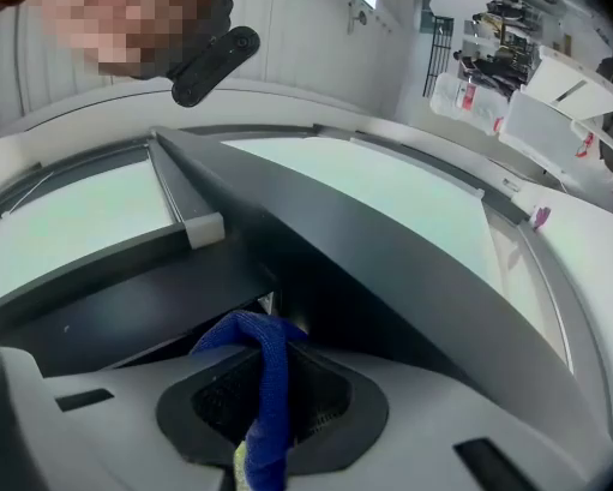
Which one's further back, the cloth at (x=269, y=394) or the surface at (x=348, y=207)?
Given the cloth at (x=269, y=394) and the surface at (x=348, y=207), the farther one from the lens is the surface at (x=348, y=207).
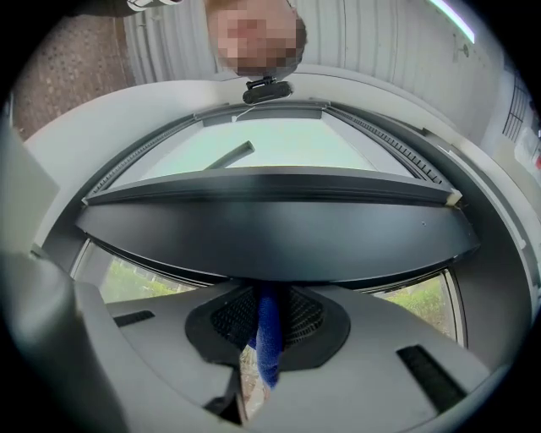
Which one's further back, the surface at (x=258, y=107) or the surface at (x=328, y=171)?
Given the surface at (x=258, y=107) and the surface at (x=328, y=171), the farther one from the lens is the surface at (x=258, y=107).
